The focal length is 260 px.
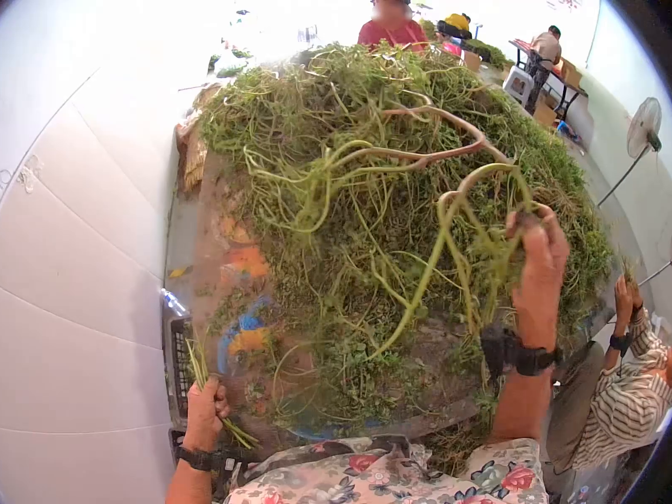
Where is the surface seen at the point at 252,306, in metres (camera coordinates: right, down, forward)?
(-0.156, 0.102, 0.461)

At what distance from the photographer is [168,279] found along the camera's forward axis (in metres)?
1.245

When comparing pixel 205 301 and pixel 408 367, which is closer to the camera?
pixel 408 367

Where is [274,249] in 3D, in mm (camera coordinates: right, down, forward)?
(-122, -6, 507)

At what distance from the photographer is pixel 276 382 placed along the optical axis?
1.285ft

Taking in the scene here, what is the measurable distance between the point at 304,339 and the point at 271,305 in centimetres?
9.1

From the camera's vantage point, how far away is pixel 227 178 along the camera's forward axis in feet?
1.964

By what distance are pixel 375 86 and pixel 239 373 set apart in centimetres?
55.7

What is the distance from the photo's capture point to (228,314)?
45.0 cm

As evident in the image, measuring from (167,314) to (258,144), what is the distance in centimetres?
112.4

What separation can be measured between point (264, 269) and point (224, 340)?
16.0cm

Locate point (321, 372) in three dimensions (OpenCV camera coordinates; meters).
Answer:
(-0.020, 0.196, 0.390)

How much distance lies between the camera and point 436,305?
45.8 cm

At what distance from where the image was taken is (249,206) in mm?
560

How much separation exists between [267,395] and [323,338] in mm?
144

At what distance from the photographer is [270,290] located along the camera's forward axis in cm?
47.6

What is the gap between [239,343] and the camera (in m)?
0.428

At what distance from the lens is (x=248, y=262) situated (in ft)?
1.645

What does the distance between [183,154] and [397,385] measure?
2069 mm
